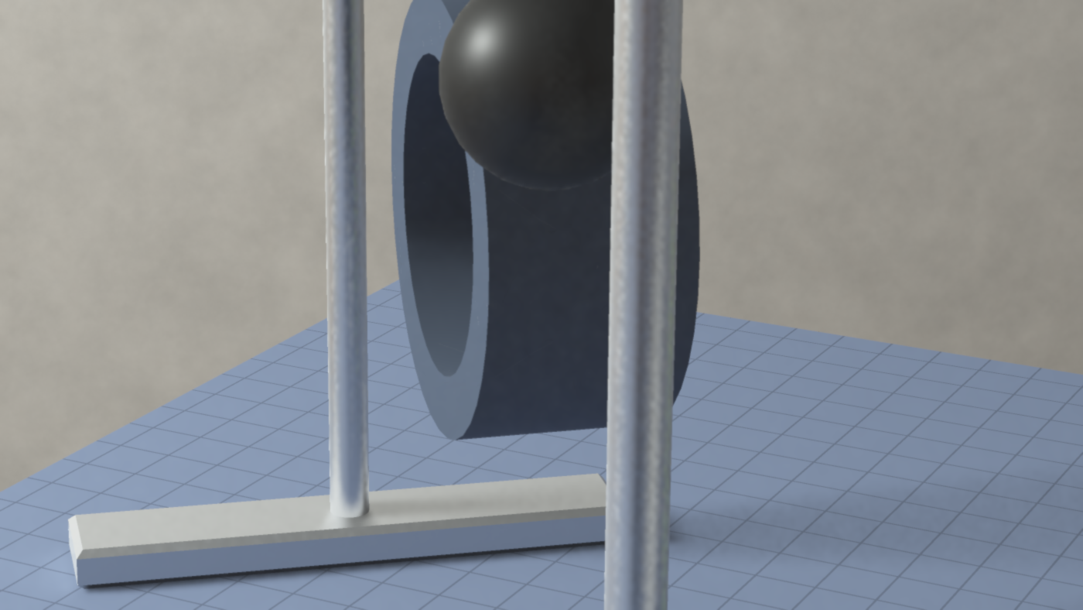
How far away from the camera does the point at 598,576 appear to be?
0.796 metres

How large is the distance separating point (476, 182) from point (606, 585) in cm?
14.3

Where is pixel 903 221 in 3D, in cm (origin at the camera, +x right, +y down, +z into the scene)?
(39.2, -9.0, 301.3)

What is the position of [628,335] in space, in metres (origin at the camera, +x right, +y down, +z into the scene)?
(0.015, 0.005, 0.474)

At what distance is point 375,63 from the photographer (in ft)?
9.469

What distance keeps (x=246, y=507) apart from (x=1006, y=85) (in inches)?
89.16

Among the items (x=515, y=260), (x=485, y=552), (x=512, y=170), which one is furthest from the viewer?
(x=485, y=552)

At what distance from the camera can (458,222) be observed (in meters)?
0.693

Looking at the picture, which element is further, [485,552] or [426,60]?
[485,552]

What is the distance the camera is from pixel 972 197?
3014mm

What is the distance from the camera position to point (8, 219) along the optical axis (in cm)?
288.9

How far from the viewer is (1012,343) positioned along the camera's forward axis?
120.97 inches

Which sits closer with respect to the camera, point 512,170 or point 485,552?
point 512,170

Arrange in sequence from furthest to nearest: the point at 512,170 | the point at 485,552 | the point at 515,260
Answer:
the point at 485,552 → the point at 515,260 → the point at 512,170

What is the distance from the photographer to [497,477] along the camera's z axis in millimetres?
869

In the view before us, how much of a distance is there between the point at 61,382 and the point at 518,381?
2.384 meters

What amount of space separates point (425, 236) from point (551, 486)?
159mm

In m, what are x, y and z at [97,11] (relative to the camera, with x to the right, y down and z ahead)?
(-0.452, -0.299, 2.834)

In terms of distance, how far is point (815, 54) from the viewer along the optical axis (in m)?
2.942

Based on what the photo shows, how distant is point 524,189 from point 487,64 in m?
0.090

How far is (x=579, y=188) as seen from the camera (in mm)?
607

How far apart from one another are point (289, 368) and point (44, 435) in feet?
6.737

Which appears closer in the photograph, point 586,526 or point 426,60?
point 426,60
